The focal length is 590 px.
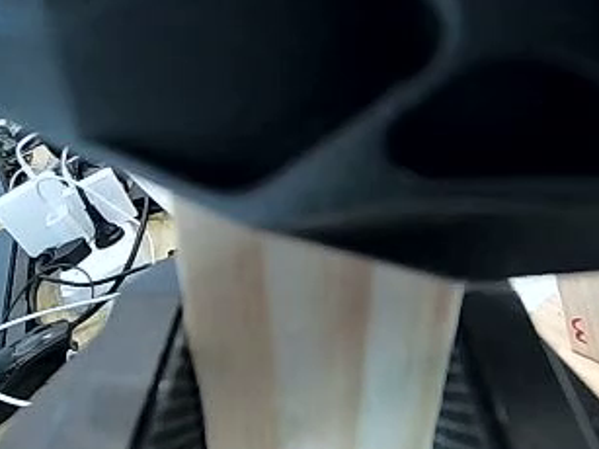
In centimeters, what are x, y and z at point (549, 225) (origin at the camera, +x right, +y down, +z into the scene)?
(2.2, 0.0, 5.1)

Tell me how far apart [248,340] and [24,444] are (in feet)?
0.082

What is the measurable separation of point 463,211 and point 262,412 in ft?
0.119

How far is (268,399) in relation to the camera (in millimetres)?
69

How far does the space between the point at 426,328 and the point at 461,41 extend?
0.101ft

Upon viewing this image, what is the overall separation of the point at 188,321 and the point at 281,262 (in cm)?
1.3

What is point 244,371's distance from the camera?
0.068 metres

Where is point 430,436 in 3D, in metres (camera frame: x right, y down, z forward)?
(0.016, 0.026, 0.071)

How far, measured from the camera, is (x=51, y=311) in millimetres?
581

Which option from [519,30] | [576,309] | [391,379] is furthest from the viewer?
[576,309]

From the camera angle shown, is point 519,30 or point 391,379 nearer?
point 519,30

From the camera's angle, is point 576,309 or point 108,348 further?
point 576,309

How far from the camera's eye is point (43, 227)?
0.675 m

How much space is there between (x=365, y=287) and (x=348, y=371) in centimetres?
1.1

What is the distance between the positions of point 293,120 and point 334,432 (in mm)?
40

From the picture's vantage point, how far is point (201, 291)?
6.4cm

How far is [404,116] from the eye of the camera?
50 millimetres

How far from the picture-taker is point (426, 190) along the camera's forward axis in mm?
51

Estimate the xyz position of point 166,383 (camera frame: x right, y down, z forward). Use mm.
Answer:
(-14, 17, 64)

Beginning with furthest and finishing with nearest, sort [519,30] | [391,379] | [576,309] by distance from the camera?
[576,309], [391,379], [519,30]

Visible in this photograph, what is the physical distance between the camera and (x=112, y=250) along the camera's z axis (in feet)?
2.098

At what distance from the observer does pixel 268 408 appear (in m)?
0.070
